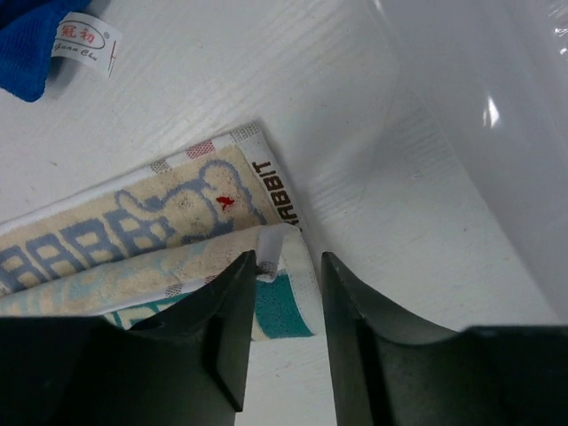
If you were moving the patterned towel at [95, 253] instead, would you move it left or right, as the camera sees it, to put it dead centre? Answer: Right.
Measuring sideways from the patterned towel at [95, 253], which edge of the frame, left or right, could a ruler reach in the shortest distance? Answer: Left.
